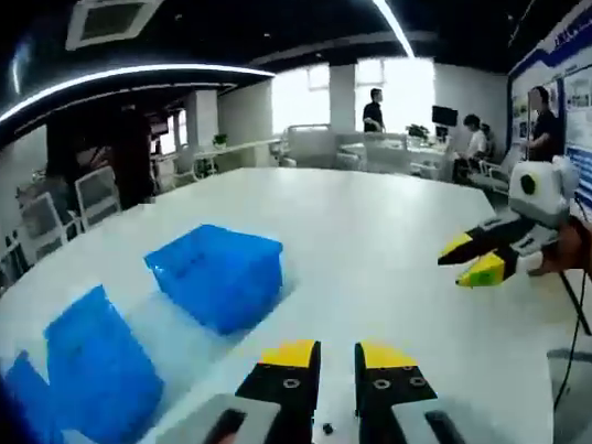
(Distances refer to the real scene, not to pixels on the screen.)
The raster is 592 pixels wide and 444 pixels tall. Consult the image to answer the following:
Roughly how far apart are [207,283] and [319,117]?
198.29 inches

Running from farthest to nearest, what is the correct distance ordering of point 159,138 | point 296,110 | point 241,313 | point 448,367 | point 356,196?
point 296,110, point 159,138, point 356,196, point 241,313, point 448,367

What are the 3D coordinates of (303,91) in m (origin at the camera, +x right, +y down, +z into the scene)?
(0.077, -2.921, 4.632)

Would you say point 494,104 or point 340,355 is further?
point 494,104

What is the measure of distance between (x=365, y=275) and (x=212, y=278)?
20.8 cm

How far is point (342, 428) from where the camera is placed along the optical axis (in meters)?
0.112

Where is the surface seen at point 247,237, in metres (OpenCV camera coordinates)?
(-0.064, 0.020, 0.300)

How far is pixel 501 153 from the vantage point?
112.13 inches

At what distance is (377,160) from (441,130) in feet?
8.244

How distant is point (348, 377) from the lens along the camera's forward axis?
153 mm

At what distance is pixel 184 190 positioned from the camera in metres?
0.915

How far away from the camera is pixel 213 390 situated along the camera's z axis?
0.149m

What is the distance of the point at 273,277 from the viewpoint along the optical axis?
0.259 m

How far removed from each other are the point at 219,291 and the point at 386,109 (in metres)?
4.737

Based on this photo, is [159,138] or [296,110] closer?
[159,138]

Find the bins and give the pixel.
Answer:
[94, 364]

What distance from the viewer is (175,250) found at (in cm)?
30.7

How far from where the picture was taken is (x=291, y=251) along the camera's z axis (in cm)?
35.7
